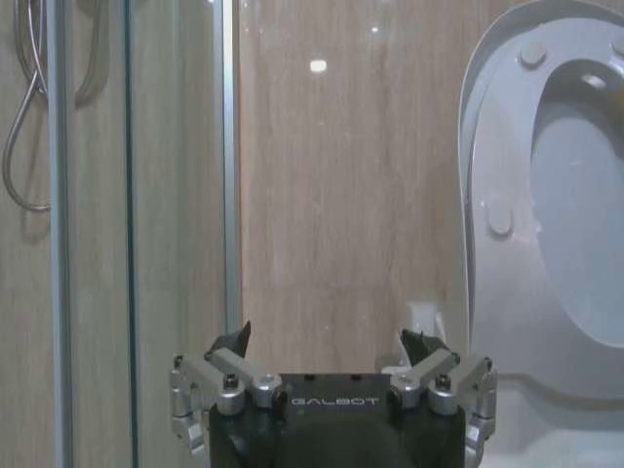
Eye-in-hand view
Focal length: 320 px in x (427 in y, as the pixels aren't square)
depth from camera for the spot at pixel (x=271, y=97)
[inches]
The depth is 27.9 inches.
I want the one farther from the camera, the spot at pixel (x=551, y=320) or the spot at pixel (x=140, y=253).
The more distant is the spot at pixel (x=140, y=253).
Checking: how far is the spot at pixel (x=487, y=141) from my camera right now? [inches]
Approximately 15.0 inches.
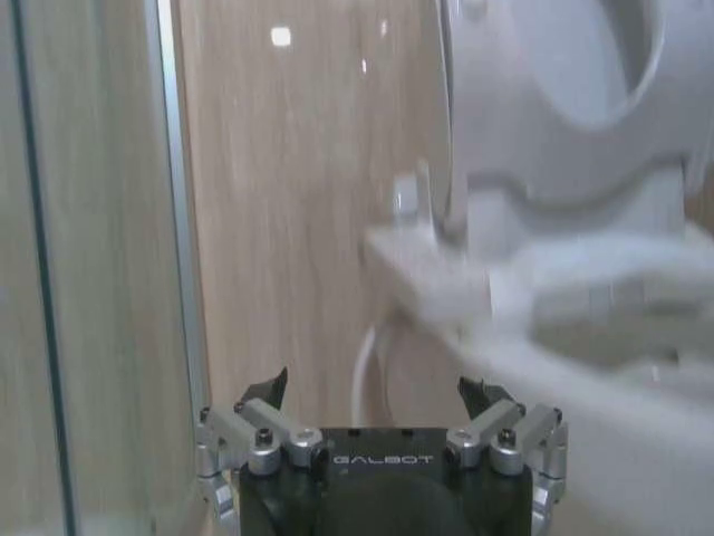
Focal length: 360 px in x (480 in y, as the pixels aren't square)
depth from camera for the spot at pixel (x=150, y=96)
[inches]
The depth is 24.9 inches.
I want the one farther from the camera, the spot at pixel (x=172, y=179) or the spot at pixel (x=694, y=426).
The more distant is the spot at pixel (x=172, y=179).
Checking: how far is the spot at pixel (x=540, y=135) from my camera right now? [inches]
Approximately 17.9 inches.
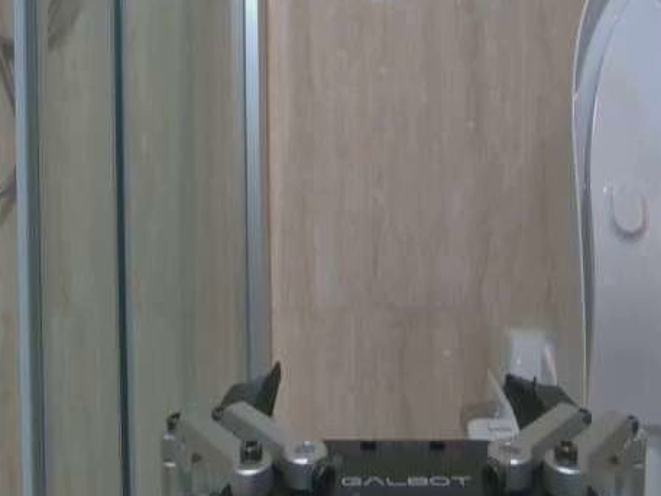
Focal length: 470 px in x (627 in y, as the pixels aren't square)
depth from camera for the spot at pixel (x=327, y=177)
[inches]
The depth is 29.0 inches.
I want the one farther from the camera, the spot at pixel (x=493, y=226) or the spot at pixel (x=146, y=91).
The more distant is the spot at pixel (x=493, y=226).
Checking: how far is the spot at pixel (x=405, y=224) from my camera right now? [inches]
Approximately 28.5 inches.
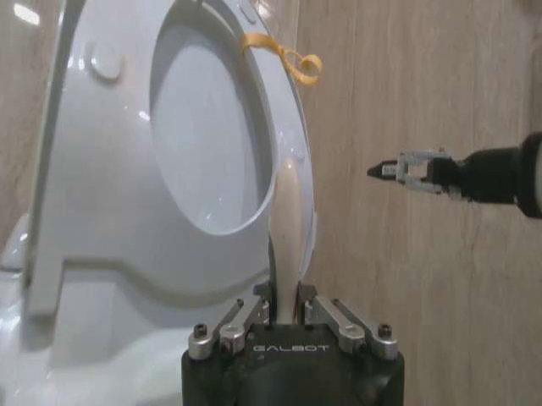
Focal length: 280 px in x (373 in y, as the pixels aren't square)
depth from camera for the spot at pixel (x=139, y=380)
[inches]
The depth is 12.1 inches.
I want the one farther from the camera, the spot at pixel (x=456, y=24) or the spot at pixel (x=152, y=322).
The more distant is the spot at pixel (x=456, y=24).
Checking: how far is the spot at pixel (x=474, y=195) from my camera right now? [inches]
Approximately 13.1 inches.
